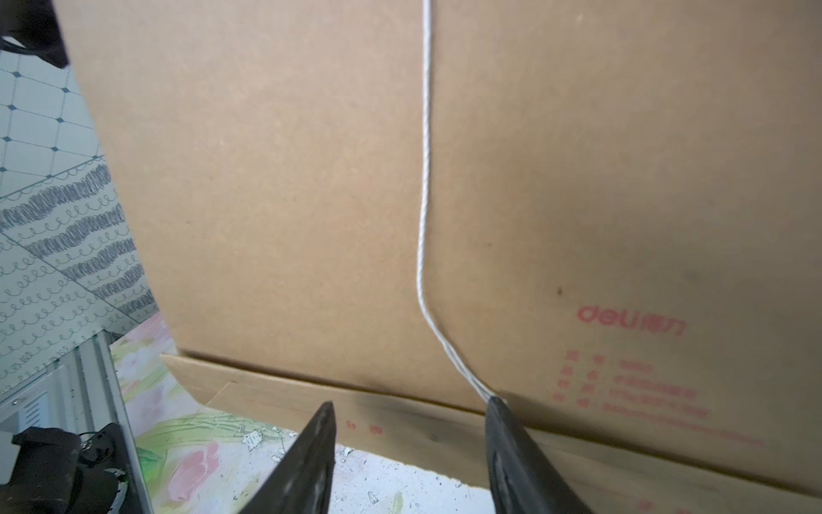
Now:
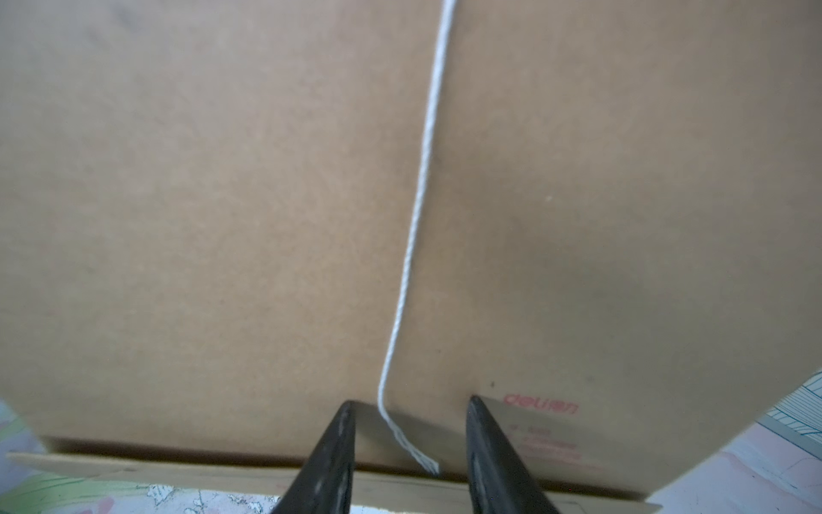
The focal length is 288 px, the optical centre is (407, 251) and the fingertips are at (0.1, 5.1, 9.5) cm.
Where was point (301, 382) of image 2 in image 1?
[360, 290]
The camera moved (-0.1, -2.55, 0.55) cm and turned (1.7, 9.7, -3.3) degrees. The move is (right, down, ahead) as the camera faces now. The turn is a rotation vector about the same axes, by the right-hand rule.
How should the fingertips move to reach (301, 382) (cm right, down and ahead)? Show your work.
Same point in image 1: (360, 290)
Lens distortion: small
Without the rotation = (360, 290) rotated by (-1.7, -9.7, 3.3) degrees = (305, 296)
Shift in y = 296 - 382 = -86 px
Pixels from centre = 296 - 251 = 45 px
Depth = (focal length * move down - pixels from centre * move ahead) / shift = (288 * (-2.55) - 45 * 0.55) / (-86) = (-734.4 - 24.75) / (-86) = -759.15 / (-86) = 8.8 cm
Right of the camera ≈ -3.3 cm
Down from the camera ≈ 3.8 cm
Offset = (right, down, depth) - fingertips = (-3.3, 3.8, 8.8) - (0.1, 5.1, 9.5) = (-3.4, -1.3, -0.7) cm
Would the fingertips close on that exact spot? maybe
